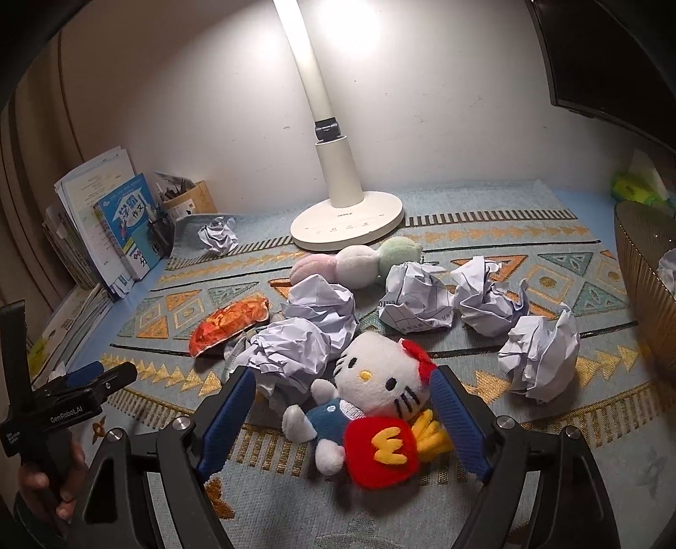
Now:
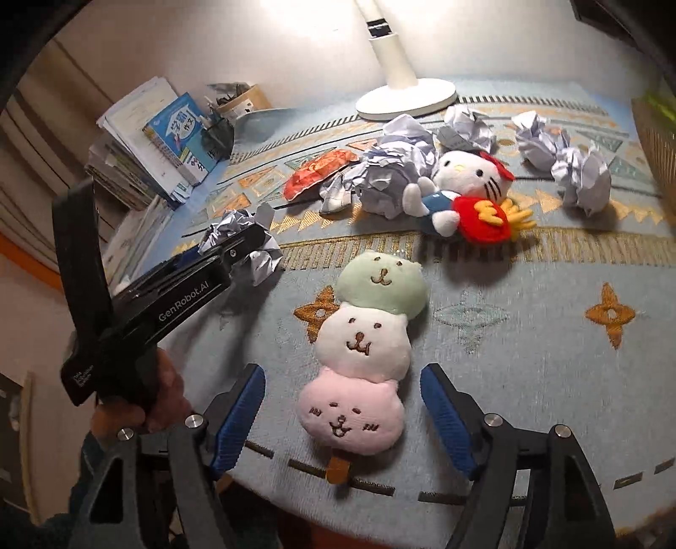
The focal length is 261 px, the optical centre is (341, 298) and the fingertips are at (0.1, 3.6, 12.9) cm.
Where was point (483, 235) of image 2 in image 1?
[376, 479]
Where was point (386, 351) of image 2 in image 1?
out of view
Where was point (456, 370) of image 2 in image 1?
out of view
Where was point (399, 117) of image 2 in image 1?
[313, 274]
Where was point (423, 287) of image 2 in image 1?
[307, 509]
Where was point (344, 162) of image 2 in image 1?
[249, 321]
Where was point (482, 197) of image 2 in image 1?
[390, 417]
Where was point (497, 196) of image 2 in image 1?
[412, 408]
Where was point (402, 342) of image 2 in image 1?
out of view
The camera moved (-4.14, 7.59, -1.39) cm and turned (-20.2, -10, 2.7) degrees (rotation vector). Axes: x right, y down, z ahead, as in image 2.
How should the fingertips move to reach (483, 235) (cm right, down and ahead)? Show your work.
Match in image 1: (376, 479)
Lens distortion: too large to triangulate
Estimated depth ≈ 12.3 cm
Right of the camera ≈ 7.7 cm
Down from the camera ≈ -3.5 cm
From the fingertips = (right, down, depth) − fingertips = (7.7, -3.5, 12.3) − (0.1, 3.6, 12.9) = (7.6, -7.1, -0.6) cm
Between the fingers? no
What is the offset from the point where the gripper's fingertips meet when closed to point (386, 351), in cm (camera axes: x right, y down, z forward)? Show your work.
Match in image 1: out of view, so can't triangulate
Estimated depth ≈ 11.9 cm
Right of the camera = (x − centre x) × depth ÷ focal length = (386 − 341) × 11.9 ÷ 261 = 2.1 cm
Down from the camera = (y − centre y) × depth ÷ focal length = (351 − 298) × 11.9 ÷ 261 = 2.4 cm
From the fingertips = (right, down, depth) − fingertips = (2.1, 2.4, 11.9) − (0.1, 3.6, 12.9) = (2.0, -1.2, -1.0) cm
Between the fingers? maybe
